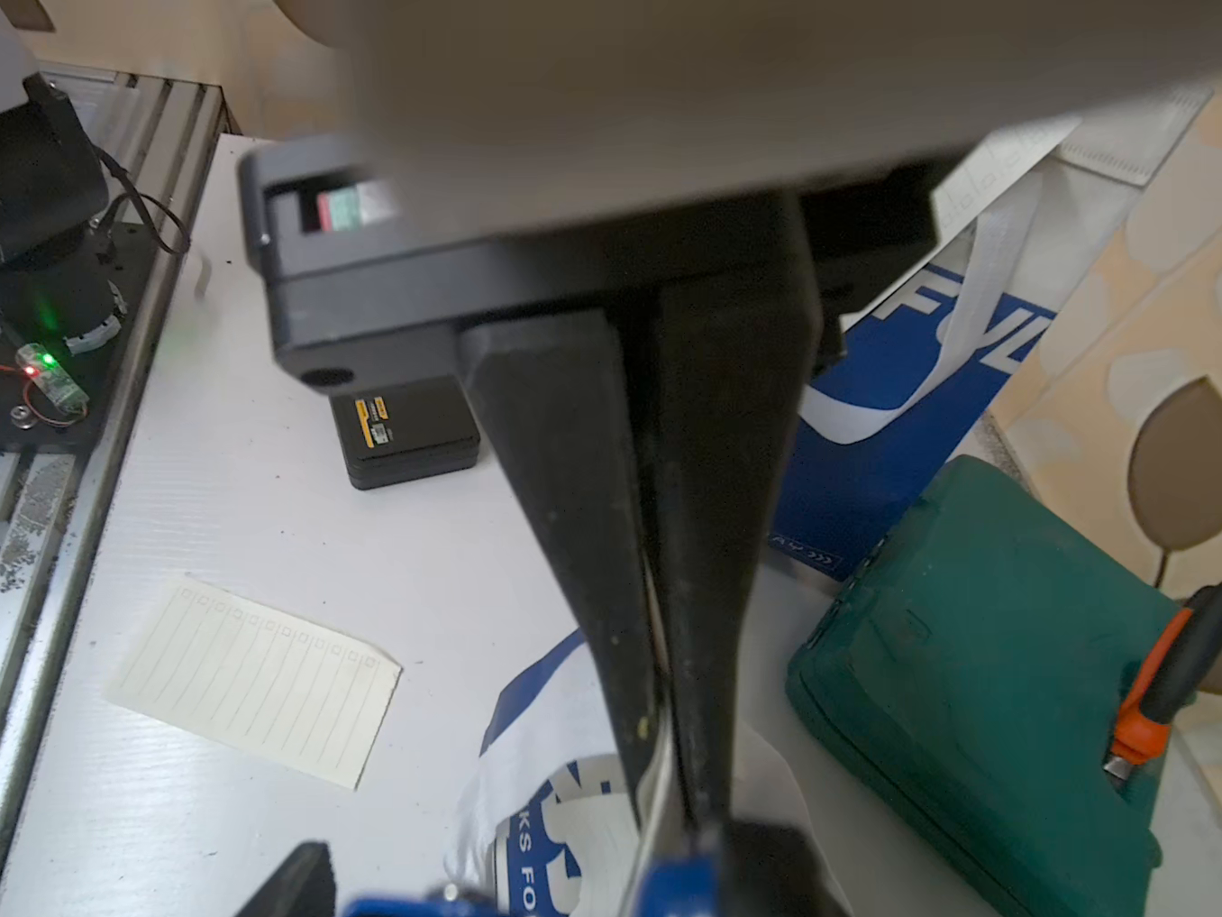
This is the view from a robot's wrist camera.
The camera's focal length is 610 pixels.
the thin white receipt at pixel column 234, row 670 overall length: 140 millimetres
depth of the thin white receipt at pixel column 234, row 670: 336 millimetres
